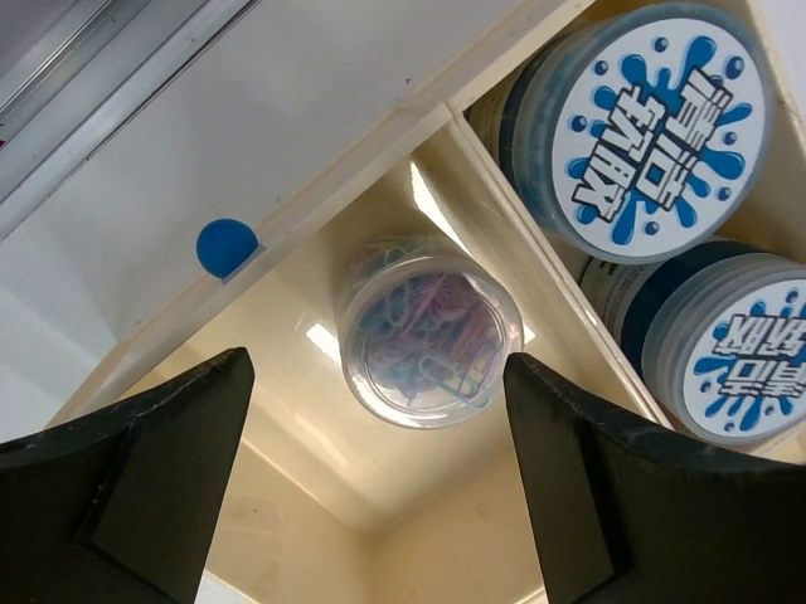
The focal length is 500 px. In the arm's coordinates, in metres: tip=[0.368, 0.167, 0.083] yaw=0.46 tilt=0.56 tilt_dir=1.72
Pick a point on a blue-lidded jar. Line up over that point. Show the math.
Blue-lidded jar: pixel (627, 135)
Spot straight below the gripper: (370, 345)
Gap right in the picture ~ 0.063 m
Gap up in the picture ~ 0.065 m
Picture right, in the arm's axes = (cos(yaw), sin(yaw)) = (cos(0.46), sin(0.46)) = (0.896, 0.444)
Picture up, in the arm's axes = (-sin(yaw), cos(yaw)) = (-0.444, 0.896)
Move = gap right * picture right + gap up * picture up = 0.063 * (0.896, 0.444) + 0.065 * (-0.444, 0.896) = (0.028, 0.086) m
New position = tip + move = (0.368, 0.167) + (0.028, 0.086) = (0.396, 0.253) m
Distance to move = sqrt(0.028**2 + 0.086**2) = 0.090 m
Lined up already (within 0.02 m)? 0.090 >= 0.02, so no
